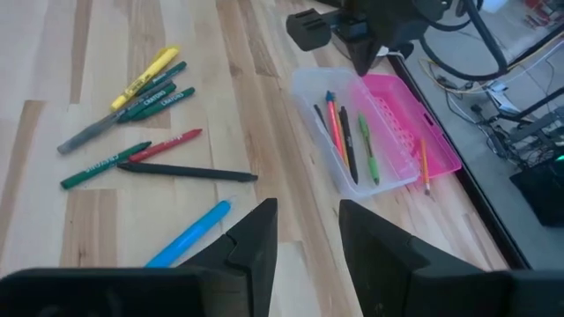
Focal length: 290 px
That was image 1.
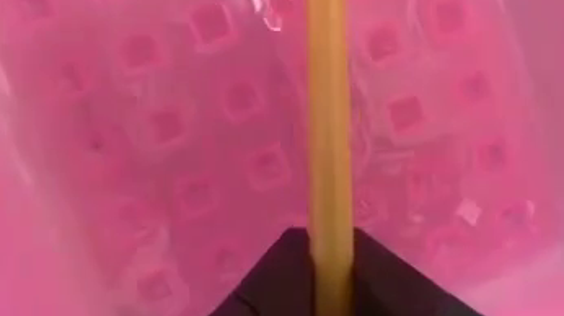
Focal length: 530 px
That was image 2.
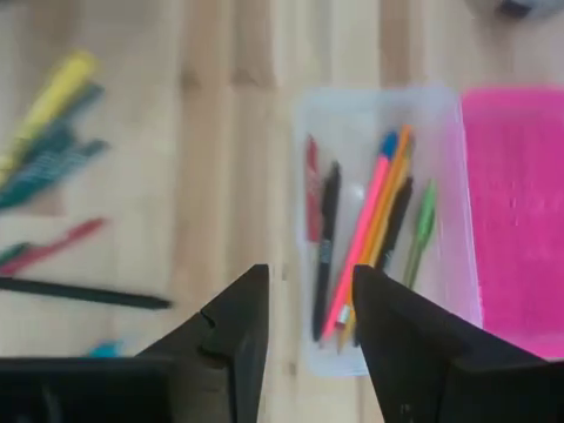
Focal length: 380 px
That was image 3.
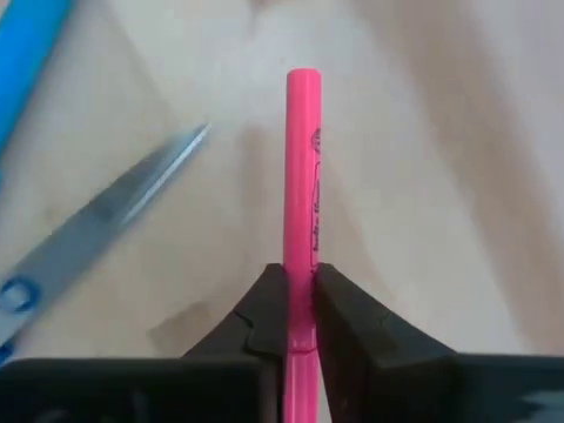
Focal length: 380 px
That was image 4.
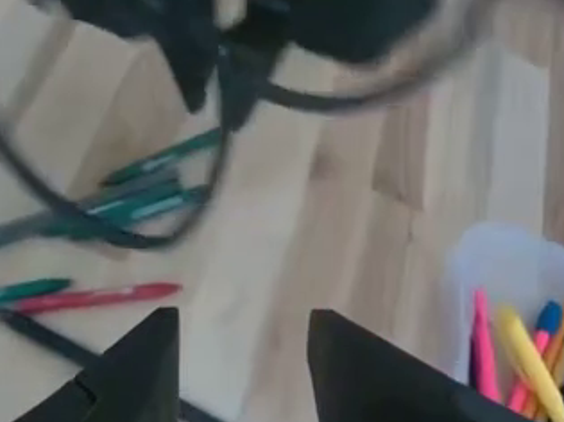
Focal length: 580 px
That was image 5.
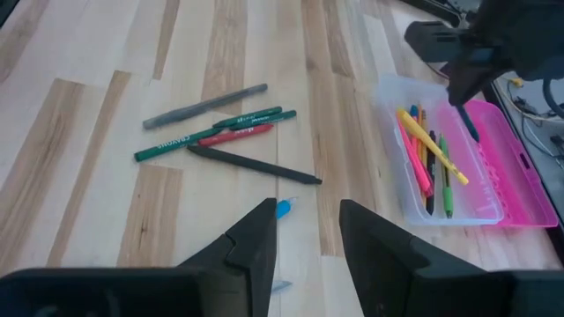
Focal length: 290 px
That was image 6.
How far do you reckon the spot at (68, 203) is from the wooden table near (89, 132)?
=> 0.066 m.
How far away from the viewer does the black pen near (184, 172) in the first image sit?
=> 0.301 m.
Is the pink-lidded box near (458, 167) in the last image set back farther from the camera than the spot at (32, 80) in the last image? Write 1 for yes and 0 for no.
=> 1
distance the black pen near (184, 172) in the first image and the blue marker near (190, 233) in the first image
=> 0.068 m.
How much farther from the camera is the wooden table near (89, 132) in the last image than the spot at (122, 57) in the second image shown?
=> 0.137 m.
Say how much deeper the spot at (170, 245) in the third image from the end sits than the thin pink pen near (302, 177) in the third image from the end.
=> 0.030 m.
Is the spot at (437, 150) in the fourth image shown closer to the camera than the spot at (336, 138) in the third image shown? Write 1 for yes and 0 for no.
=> 1
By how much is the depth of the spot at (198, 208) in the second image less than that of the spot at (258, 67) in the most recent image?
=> 0.245 m.
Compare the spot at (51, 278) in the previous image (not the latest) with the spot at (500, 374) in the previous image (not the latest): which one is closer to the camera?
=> The spot at (51, 278) in the previous image (not the latest).
